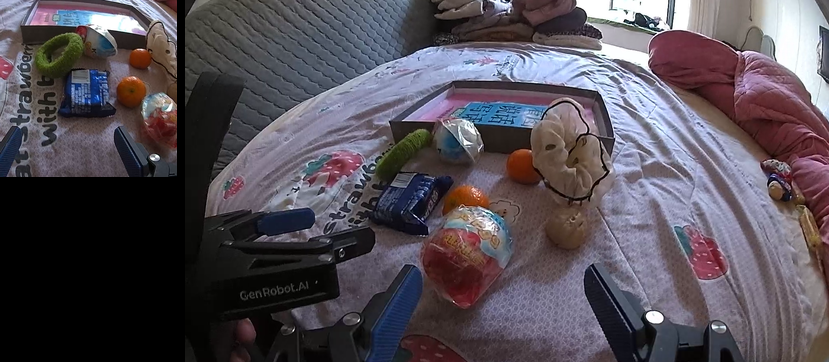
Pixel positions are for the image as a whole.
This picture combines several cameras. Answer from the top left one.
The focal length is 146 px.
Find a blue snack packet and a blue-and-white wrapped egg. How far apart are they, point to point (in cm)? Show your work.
Blue snack packet: at (87, 93), depth: about 16.3 cm
Blue-and-white wrapped egg: at (99, 42), depth: about 18.9 cm
Gap in the image plane: about 7.1 cm
Depth gap = 18.9 - 16.3 = 2.6 cm
Distance = sqrt(gap in the image plane^2 + depth gap^2) = sqrt(7.1^2 + 2.6^2) = 7.6 cm
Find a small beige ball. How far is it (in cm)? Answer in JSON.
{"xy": [174, 93], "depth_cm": 17.7}
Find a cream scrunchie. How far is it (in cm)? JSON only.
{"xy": [163, 51], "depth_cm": 18.1}
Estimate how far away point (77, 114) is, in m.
0.161
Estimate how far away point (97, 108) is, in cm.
15.7
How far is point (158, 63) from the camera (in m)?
0.192
